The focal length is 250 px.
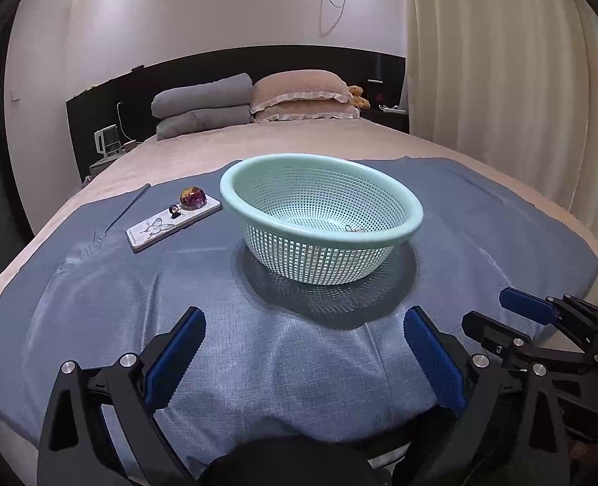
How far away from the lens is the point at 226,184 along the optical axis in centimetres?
22.3

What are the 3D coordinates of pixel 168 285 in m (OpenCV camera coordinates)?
(-0.143, 0.047, 0.242)

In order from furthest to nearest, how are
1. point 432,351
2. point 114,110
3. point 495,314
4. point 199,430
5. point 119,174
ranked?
1. point 114,110
2. point 119,174
3. point 495,314
4. point 199,430
5. point 432,351

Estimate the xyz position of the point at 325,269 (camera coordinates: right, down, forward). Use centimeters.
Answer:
(2.2, 2.2, 20.8)

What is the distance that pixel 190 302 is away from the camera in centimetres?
22.8

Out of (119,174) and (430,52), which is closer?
(119,174)

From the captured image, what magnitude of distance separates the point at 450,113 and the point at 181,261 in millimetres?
1687

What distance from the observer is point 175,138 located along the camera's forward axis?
117.8cm

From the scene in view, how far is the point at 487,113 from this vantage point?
0.937m

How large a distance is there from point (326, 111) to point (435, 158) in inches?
39.78

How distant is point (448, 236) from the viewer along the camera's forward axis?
307 mm

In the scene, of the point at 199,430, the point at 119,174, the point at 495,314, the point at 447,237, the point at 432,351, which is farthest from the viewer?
the point at 119,174

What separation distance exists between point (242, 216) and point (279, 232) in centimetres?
3.6

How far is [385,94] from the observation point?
1728 millimetres

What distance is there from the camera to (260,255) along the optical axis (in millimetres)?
235

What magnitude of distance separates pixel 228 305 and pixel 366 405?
154mm

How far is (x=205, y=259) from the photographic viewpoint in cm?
27.9

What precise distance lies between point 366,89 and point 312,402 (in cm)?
211.1

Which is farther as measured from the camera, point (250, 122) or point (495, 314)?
point (250, 122)

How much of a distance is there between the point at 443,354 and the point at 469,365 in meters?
0.012

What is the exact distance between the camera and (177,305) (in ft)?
0.734

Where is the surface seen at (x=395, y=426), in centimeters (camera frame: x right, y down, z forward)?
(7.6, 14.8, 14.8)

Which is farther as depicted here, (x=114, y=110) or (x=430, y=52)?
(x=114, y=110)
